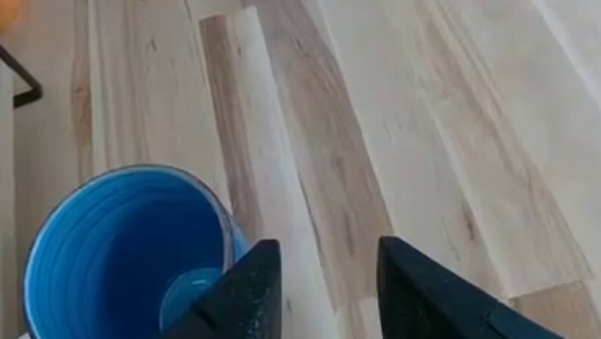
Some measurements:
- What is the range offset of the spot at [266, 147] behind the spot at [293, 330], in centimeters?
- 5.4 cm
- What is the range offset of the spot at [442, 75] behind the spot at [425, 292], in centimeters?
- 26.1 cm
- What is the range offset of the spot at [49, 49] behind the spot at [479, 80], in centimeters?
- 7.5 cm
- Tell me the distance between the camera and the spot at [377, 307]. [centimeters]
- 28.1 cm
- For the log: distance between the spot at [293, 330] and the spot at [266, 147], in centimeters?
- 11.5 cm
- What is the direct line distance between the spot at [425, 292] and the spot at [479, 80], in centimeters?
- 28.0 cm
